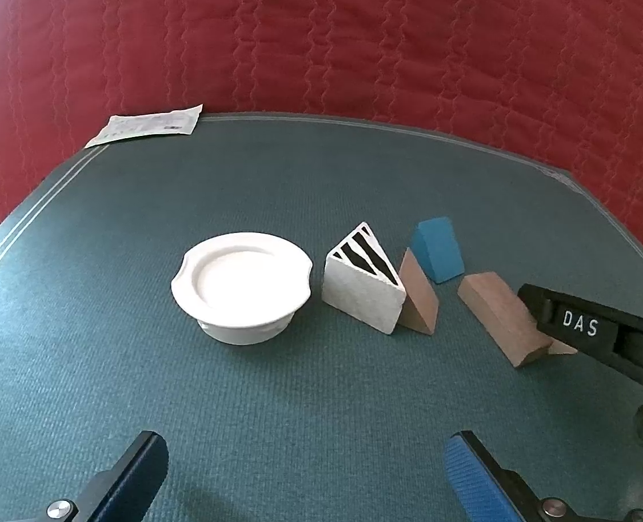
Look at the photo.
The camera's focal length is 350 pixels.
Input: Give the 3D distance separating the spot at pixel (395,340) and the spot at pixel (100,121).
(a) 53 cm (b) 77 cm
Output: a
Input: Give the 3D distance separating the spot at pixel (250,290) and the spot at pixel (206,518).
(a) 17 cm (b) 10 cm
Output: b
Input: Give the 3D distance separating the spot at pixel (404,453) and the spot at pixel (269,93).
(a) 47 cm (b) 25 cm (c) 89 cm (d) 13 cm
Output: a
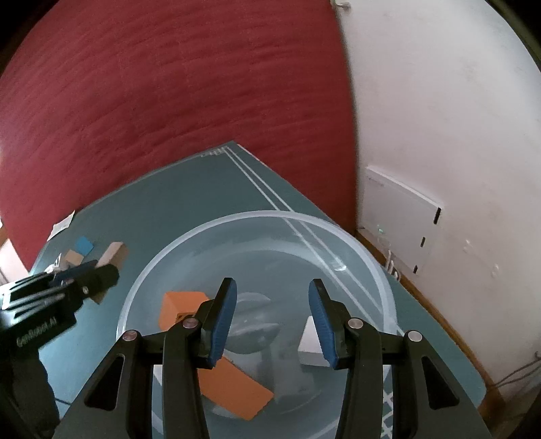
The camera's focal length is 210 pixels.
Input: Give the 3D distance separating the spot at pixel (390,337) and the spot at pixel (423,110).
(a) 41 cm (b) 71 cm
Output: b
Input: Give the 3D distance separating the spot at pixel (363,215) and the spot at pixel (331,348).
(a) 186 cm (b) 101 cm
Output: b
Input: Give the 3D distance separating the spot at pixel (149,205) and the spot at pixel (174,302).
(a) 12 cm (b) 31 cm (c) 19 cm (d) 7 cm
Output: b
